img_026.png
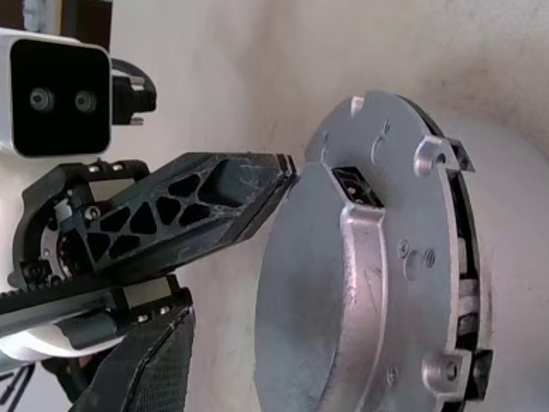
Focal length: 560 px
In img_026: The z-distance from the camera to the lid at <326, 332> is 9cm.
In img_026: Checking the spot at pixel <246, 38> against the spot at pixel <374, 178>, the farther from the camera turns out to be the spot at pixel <246, 38>.
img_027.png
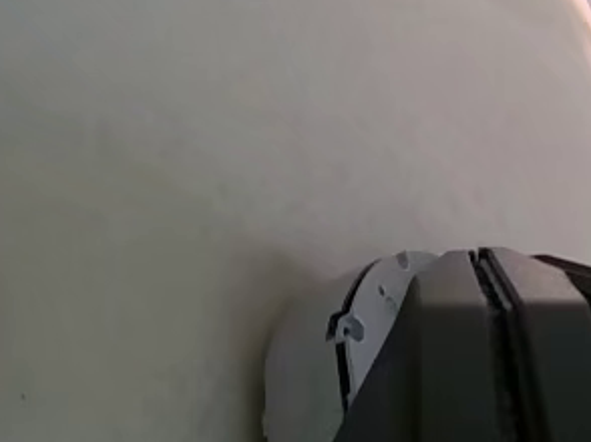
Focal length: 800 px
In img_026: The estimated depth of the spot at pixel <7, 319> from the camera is 14cm.
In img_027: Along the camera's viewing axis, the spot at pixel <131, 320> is 19cm out.
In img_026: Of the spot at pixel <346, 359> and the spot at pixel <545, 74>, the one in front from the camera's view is the spot at pixel <346, 359>.
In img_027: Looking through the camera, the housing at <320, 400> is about 18cm away.
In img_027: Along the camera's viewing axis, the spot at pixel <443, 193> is 34cm out.
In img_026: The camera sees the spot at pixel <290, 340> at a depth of 11cm.
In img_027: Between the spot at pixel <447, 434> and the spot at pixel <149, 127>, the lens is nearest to the spot at pixel <447, 434>.
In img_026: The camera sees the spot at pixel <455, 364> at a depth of 7cm.
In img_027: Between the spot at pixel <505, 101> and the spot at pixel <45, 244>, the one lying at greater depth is the spot at pixel <505, 101>.
